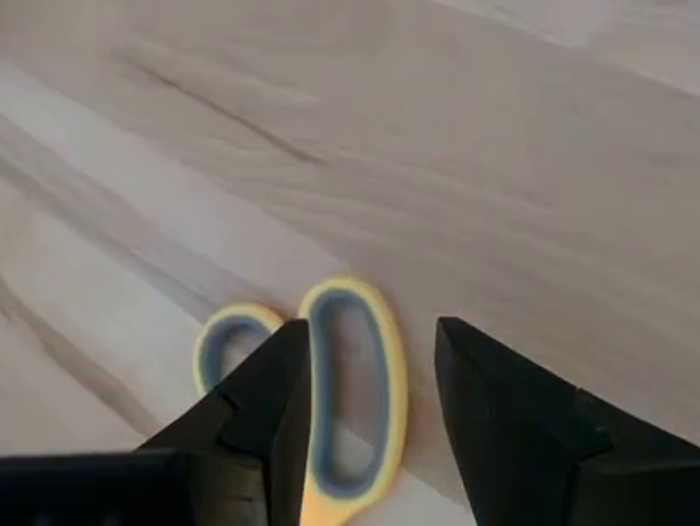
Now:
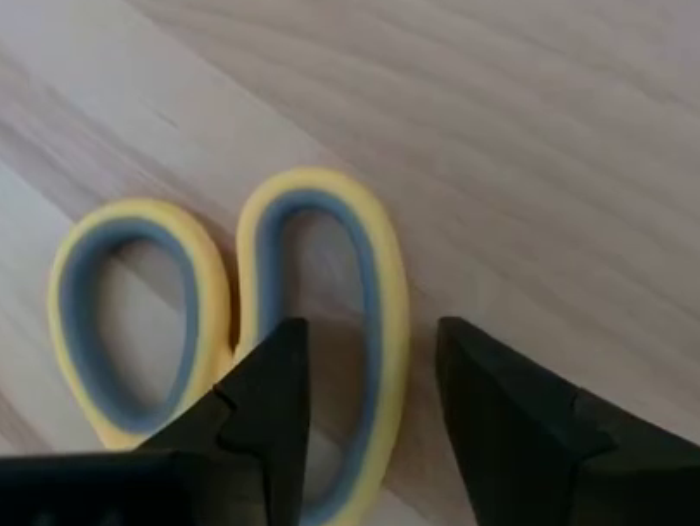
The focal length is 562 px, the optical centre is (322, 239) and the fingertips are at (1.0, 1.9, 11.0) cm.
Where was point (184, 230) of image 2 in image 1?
[267, 319]
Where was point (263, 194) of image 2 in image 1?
[312, 294]
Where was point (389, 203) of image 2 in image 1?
[388, 293]
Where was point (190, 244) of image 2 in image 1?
[271, 328]
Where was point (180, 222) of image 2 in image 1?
[265, 314]
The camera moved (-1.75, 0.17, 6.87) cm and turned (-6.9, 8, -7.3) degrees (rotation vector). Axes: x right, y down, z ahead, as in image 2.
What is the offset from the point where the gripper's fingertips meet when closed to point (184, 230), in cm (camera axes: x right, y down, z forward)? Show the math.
In image 1: (267, 319)
Lens distortion: small, but the parallax is too slight for a reliable depth
Depth by eye ≈ 10.4 cm
Right of the camera = (x − centre x) × depth ÷ focal length = (184 − 322) × 10.4 ÷ 562 = -2.6 cm
Down from the camera = (y − centre y) × depth ÷ focal length = (230 − 239) × 10.4 ÷ 562 = -0.2 cm
From the fingertips = (right, down, depth) − fingertips = (-2.6, -0.2, 10.4) − (1.0, 1.9, 11.0) = (-3.6, -2.1, -0.6) cm
Between the fingers? no
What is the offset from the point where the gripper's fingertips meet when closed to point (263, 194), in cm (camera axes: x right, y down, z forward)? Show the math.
In image 1: (312, 294)
Lens distortion: small
Corrected for the turn = (312, 294) rotated by (6.9, -8, 7.3) degrees = (230, 220)
Shift in x = 230 − 263 = -33 px
Pixels from centre = 230 − 322 = -92 px
Depth = (focal length × move right − pixels from centre × move ahead) ÷ shift = (562 × (-1.75) − (-92) × 6.87) ÷ (-33) = (-983.5 − (-632.04)) ÷ (-33) = -351.46 ÷ (-33) = 10.7 cm
Right of the camera = (x − centre x) × depth ÷ focal length = (263 − 322) × 10.7 ÷ 562 = -1.1 cm
Down from the camera = (y − centre y) × depth ÷ focal length = (194 − 239) × 10.7 ÷ 562 = -0.9 cm
From the fingertips = (right, down, depth) − fingertips = (-1.1, -0.9, 10.7) − (1.0, 1.9, 11.0) = (-2.1, -2.8, -0.3) cm
Between the fingers? no
